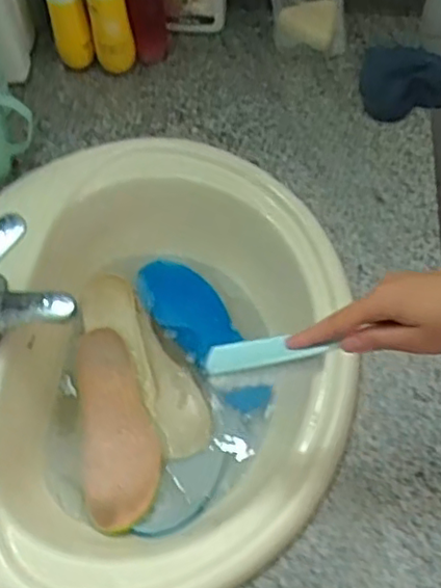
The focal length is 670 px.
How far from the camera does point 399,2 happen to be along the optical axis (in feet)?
2.947

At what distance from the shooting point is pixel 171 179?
2.603 ft

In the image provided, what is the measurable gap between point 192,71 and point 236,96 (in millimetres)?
73

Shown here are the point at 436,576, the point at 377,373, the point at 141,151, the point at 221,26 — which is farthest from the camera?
the point at 221,26

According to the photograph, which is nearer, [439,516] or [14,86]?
[439,516]

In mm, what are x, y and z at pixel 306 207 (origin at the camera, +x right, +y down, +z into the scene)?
(97, -97, 763)

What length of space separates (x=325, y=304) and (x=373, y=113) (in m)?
0.276

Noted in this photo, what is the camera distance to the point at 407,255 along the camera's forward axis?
28.90 inches

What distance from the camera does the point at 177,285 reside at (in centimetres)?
81.7

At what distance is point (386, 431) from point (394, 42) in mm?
536

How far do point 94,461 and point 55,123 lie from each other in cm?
41.4

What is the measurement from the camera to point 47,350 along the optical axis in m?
0.725

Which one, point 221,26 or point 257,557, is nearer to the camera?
point 257,557

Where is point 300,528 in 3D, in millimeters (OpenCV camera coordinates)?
(71, 209, 582)

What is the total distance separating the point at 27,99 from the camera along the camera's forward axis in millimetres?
859

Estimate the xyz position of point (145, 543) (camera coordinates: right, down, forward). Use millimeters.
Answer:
(-71, 235, 615)

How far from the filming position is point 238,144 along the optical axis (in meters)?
0.804

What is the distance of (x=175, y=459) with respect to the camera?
0.707 metres

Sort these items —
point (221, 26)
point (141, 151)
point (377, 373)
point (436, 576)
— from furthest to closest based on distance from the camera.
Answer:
point (221, 26)
point (141, 151)
point (377, 373)
point (436, 576)

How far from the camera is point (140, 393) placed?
0.739m

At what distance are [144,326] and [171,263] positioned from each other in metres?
0.092

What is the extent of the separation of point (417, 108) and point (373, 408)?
0.394 meters

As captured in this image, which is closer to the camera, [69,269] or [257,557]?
[257,557]
